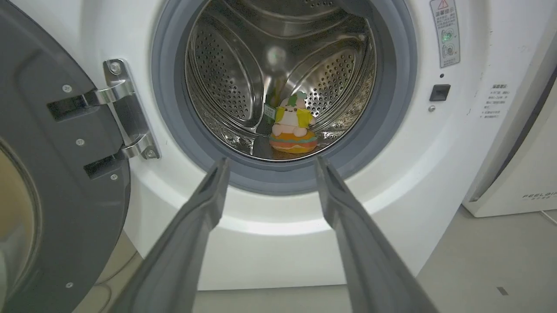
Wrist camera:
Q: Does point (188, 122) lie beyond 20 inches of the camera?
A: No
Q: Tell me which of point (61, 142) and point (244, 122) sits nearer to the lens.
A: Point (61, 142)
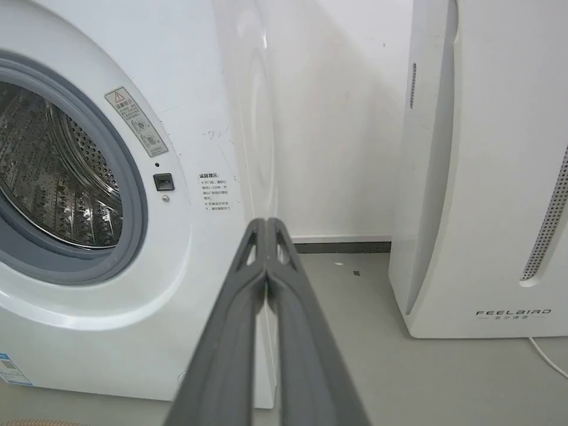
Q: Does point (156, 320) lie beyond 40 inches of the camera?
A: No
Q: Tell me which of point (307, 171) and point (64, 301) sits nearer to the lens.
A: Point (64, 301)
